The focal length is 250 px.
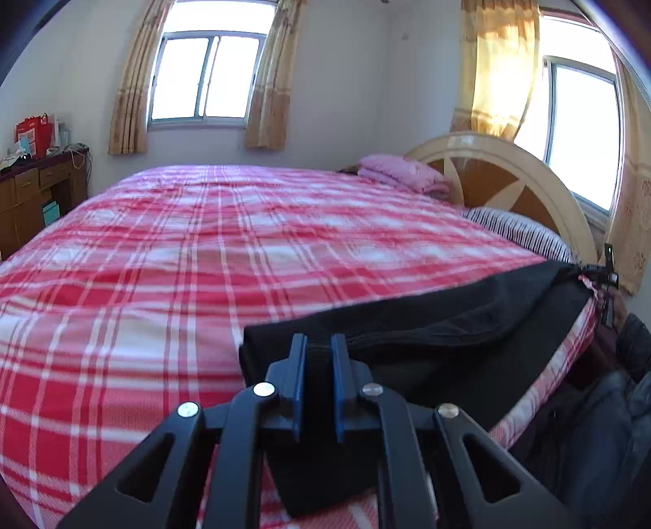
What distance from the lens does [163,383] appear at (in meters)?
0.13

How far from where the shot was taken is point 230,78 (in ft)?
5.35

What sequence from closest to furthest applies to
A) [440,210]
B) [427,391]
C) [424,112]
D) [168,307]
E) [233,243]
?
[427,391], [168,307], [233,243], [440,210], [424,112]

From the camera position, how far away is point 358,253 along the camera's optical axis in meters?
0.40

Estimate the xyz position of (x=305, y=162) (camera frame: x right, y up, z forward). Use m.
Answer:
(-0.122, 1.119, 2.245)

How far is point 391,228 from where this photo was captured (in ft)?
1.88

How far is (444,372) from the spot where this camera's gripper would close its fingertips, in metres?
0.09

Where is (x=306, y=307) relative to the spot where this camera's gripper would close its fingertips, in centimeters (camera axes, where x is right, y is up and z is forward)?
(-1.1, 0.5, 12.1)

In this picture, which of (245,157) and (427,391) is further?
(245,157)

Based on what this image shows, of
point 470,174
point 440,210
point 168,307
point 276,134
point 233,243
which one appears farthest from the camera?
point 276,134

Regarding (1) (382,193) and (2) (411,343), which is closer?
(2) (411,343)

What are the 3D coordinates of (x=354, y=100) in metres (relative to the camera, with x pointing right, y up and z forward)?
(0.378, 1.823, 2.073)

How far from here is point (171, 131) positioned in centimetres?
163.2

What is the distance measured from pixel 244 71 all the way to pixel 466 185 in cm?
212.1

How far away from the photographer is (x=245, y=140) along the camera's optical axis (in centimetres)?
187.3

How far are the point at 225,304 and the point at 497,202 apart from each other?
1.57m

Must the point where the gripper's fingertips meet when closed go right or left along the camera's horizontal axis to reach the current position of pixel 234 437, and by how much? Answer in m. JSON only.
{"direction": "left", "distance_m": 0.022}

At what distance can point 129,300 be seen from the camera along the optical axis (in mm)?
187

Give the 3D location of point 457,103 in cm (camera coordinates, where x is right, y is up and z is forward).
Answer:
(99.7, 124.9, 124.8)

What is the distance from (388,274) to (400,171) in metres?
1.26

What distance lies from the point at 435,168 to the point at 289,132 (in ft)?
4.43

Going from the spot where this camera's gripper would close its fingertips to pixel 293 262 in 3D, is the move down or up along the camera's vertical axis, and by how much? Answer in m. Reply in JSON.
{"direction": "up", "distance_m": 0.055}

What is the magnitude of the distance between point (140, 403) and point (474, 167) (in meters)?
1.79

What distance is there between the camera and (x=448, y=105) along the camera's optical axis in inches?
53.78

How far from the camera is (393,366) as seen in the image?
0.14 meters

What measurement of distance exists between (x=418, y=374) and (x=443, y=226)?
28.59 inches

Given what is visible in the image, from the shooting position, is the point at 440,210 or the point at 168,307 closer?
the point at 168,307
